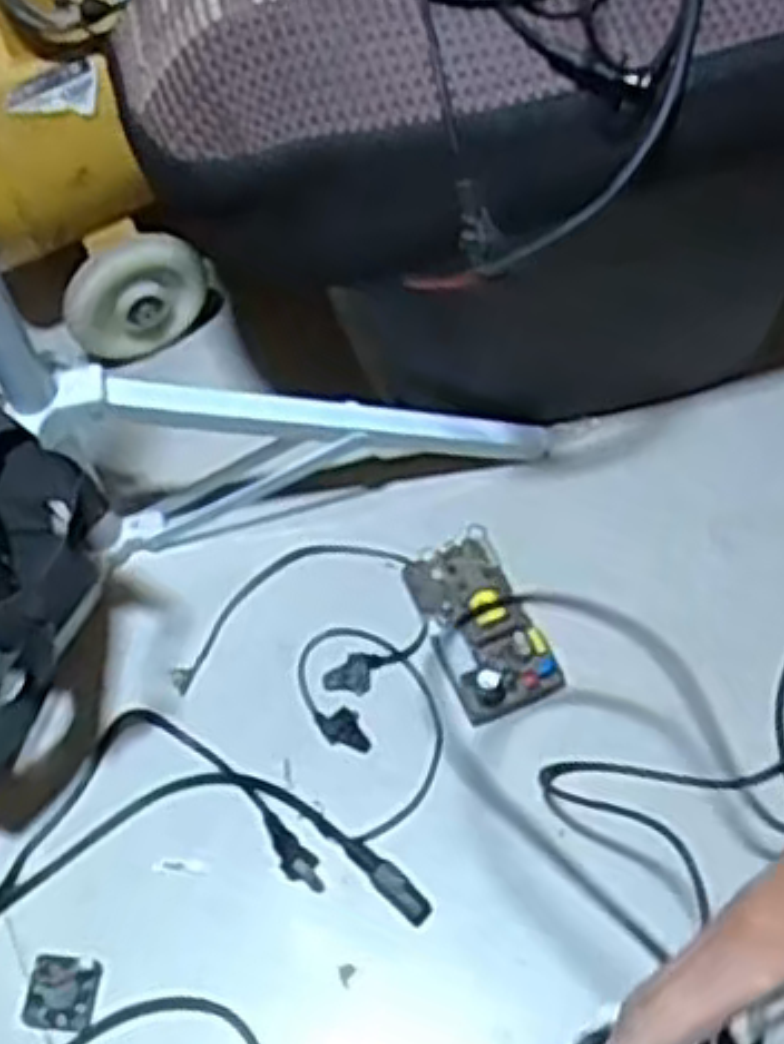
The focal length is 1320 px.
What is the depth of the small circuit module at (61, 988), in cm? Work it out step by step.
Edges: (70, 955), (53, 1033)
Real size ≈ 4.8 cm
Size in the image = sqrt((70 - 53)^2 + (1033 - 955)^2) = 80 px
Distance from the camera = focal length * real size / size in the image = 1320 * 4.8 / 80 = 79.2 cm
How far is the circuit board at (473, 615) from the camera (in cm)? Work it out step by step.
Edges: (444, 544), (524, 708)
Real size ≈ 12.5 cm
Size in the image = sqrt((524 - 444)^2 + (708 - 544)^2) = 182 px
Distance from the camera = focal length * real size / size in the image = 1320 * 12.5 / 182 = 90.7 cm
